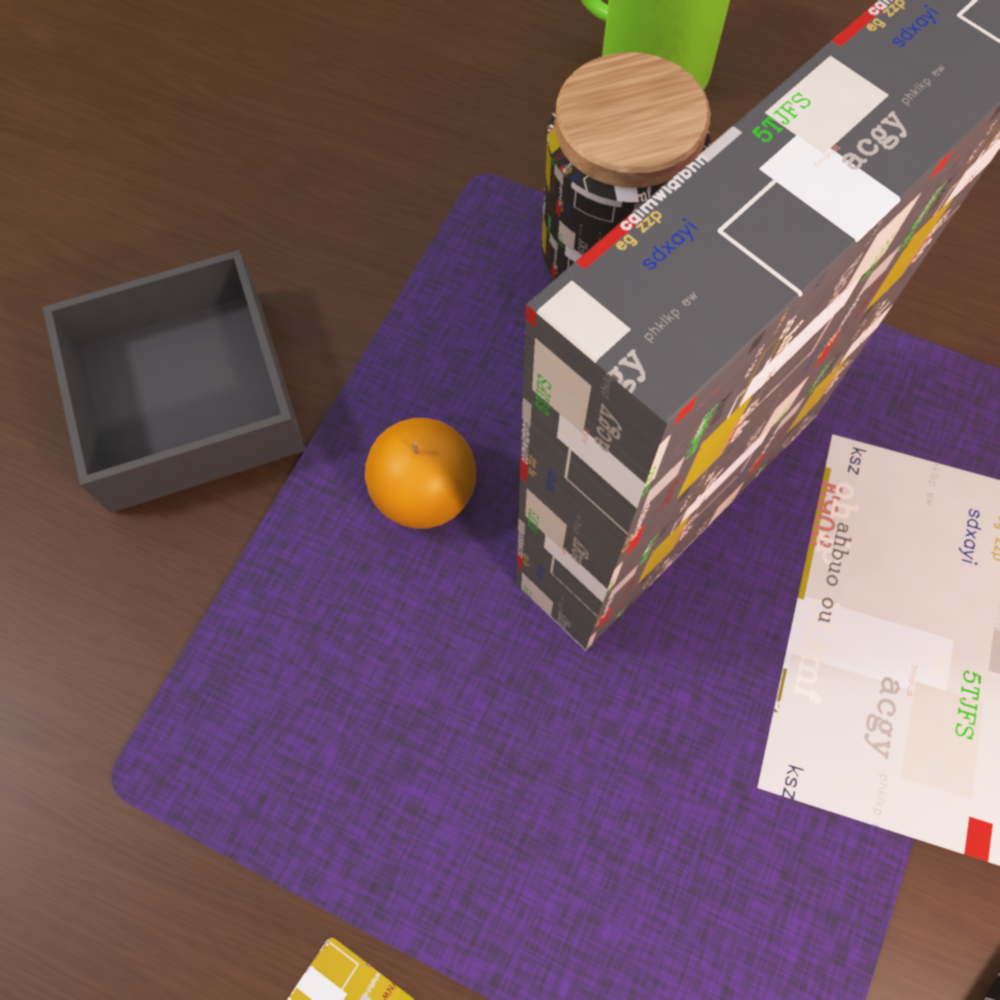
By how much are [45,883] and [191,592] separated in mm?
161

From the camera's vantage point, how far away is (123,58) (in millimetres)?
674

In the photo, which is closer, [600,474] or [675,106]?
[600,474]

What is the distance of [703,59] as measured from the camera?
2.054 ft

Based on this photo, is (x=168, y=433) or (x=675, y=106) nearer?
(x=675, y=106)

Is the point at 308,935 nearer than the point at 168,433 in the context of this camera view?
Yes

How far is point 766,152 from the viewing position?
11.25 inches

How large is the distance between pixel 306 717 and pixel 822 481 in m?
0.32

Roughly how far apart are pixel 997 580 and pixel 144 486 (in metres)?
0.48

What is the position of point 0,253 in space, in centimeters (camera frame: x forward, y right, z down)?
(61.4, -32.2, -15.9)

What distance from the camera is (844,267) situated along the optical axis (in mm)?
289

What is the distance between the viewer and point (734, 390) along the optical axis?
29.5cm

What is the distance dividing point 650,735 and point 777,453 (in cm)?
17.7

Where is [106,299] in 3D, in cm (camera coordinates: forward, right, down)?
(55.3, -22.9, -11.7)

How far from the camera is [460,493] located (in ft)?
1.66

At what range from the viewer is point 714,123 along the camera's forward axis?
650 millimetres

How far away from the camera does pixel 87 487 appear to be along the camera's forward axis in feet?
1.68

